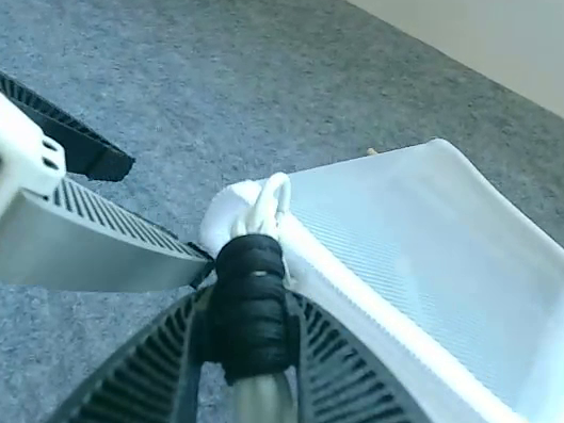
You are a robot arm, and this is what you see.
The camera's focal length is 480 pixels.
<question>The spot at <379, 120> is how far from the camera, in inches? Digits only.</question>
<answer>15.4</answer>
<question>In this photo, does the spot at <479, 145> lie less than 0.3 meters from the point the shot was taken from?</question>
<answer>No</answer>
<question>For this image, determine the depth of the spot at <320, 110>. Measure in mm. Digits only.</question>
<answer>391</answer>
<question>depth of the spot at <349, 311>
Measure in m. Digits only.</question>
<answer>0.151</answer>
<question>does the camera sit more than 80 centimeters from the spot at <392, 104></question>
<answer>No</answer>
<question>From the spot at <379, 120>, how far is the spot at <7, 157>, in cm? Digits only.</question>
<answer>32.6</answer>
